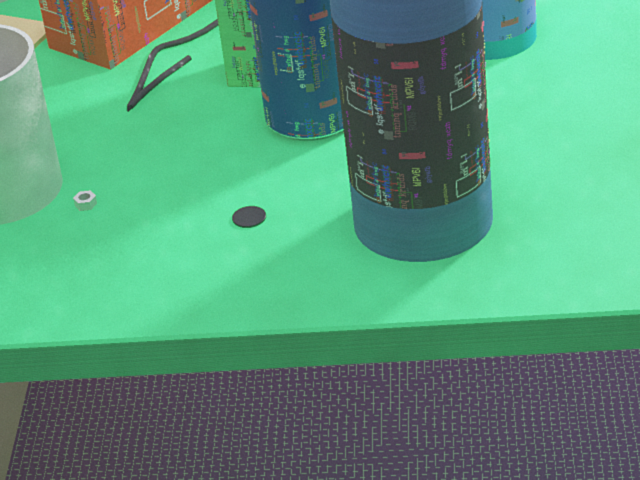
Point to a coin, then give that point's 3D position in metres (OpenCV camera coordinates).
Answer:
[249, 216], at (-0.045, -0.015, 1.186)

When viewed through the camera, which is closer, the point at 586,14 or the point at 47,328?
the point at 47,328

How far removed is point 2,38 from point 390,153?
29.1 centimetres

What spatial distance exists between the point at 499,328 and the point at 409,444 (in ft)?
3.023

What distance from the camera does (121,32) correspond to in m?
1.351

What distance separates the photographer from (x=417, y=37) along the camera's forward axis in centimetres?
103.9

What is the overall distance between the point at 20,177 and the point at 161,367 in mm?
174

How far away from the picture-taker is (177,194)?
1.217m

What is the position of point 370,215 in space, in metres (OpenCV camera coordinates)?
(0.031, -0.015, 1.129)

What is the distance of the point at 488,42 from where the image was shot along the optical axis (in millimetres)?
1307

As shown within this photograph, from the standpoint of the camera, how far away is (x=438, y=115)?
1072 mm

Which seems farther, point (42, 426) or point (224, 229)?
point (42, 426)

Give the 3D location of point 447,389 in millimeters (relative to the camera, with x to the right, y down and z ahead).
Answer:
(142, 166, 2057)

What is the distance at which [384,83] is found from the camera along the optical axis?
106.0 cm

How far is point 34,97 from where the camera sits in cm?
118.4

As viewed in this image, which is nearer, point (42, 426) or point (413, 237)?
point (413, 237)

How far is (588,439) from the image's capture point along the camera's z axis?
6.467ft

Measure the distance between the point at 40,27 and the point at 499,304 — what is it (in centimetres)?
49.1
